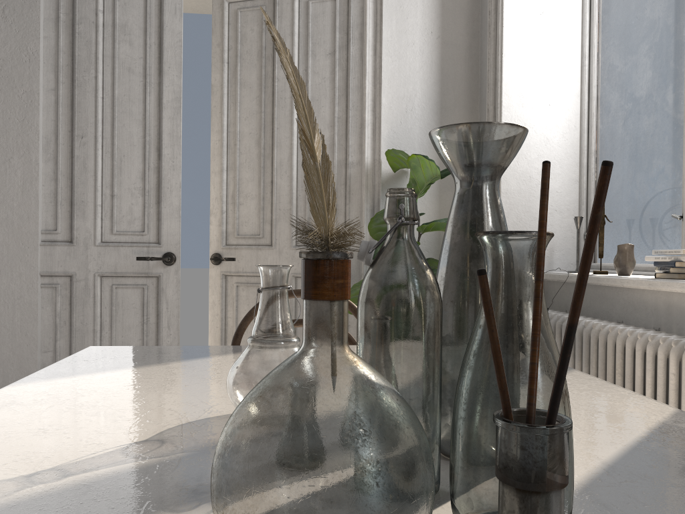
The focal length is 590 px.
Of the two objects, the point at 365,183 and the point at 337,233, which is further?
the point at 365,183

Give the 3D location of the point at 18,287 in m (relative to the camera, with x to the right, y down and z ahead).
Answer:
(-1.84, 0.14, 3.38)

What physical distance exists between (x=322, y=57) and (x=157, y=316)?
6.15 ft

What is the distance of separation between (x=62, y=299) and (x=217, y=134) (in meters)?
1.40

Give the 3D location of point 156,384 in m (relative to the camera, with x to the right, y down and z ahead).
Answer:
(-0.33, 0.22, 1.06)

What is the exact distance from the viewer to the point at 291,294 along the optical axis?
5.49 ft

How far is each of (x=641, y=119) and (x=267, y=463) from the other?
9.88ft

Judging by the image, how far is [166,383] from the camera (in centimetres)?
107

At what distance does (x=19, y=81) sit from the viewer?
11.0ft

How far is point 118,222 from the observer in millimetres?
3470

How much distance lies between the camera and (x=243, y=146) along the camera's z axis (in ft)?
12.6

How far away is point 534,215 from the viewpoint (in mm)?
3310

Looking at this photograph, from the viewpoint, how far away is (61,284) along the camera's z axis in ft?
11.3

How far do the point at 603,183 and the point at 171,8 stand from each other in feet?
12.2

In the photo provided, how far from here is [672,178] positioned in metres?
2.62

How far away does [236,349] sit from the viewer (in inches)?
58.1

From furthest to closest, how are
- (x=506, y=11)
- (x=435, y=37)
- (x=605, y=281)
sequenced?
1. (x=435, y=37)
2. (x=506, y=11)
3. (x=605, y=281)

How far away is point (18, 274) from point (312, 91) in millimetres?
2036

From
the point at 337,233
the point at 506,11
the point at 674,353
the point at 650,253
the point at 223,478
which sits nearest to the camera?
the point at 223,478

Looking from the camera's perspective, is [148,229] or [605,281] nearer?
[605,281]

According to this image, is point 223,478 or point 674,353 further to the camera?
point 674,353

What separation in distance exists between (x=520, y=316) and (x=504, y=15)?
10.6 feet

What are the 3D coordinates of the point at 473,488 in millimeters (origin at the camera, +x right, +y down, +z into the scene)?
(102, 176, 462)
